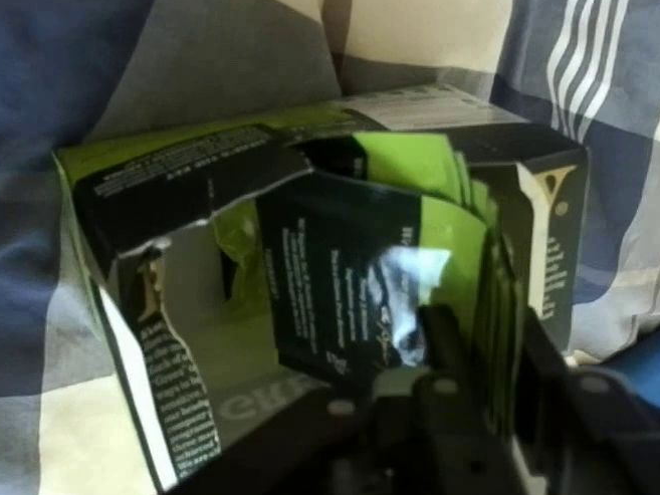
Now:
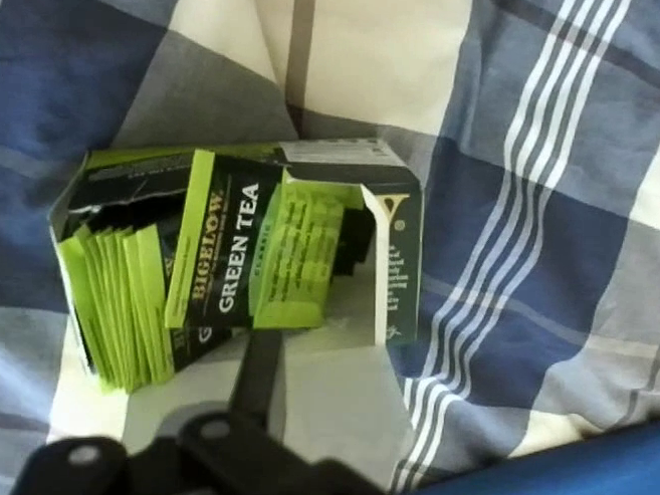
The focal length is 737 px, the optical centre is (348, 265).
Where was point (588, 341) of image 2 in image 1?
[615, 280]
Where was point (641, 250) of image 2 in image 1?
[659, 171]
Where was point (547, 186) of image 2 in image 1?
[587, 115]
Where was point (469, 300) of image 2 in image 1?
hidden
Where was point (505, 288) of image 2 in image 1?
hidden
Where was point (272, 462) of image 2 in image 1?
on the gripper
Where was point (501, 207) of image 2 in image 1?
hidden
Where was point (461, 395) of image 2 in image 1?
hidden
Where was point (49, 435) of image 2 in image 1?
out of view
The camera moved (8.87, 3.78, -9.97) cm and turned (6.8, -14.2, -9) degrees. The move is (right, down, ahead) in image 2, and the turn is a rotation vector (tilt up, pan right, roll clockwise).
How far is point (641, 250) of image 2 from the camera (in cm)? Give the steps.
Same point in image 1: (659, 171)
Lens distortion: small
With the camera's turn undone = (659, 171) rotated by (-6.8, 14.2, 9) degrees = (908, 324)
Parallax in x = 908 - 641 = 267 px
Pixels from centre = 908 - 348 = 560 px
Depth = (focal length * move right - pixels from centre * move ahead) / parallax = (737 * 8.87 - 560 * (-9.97)) / 267 = (6537.19 - (-5583.2)) / 267 = 12120.39 / 267 = 45.4 cm
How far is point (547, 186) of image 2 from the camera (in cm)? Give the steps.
Same point in image 1: (587, 115)
Lens distortion: small
With the camera's turn undone = (587, 115) rotated by (-6.8, 14.2, 9) degrees = (822, 250)
Parallax in x = 822 - 547 = 275 px
Pixels from centre = 822 - 348 = 474 px
Depth = (focal length * move right - pixels from centre * move ahead) / parallax = (737 * 8.87 - 474 * (-9.97)) / 275 = (6537.19 - (-4725.78)) / 275 = 11262.97 / 275 = 41.0 cm
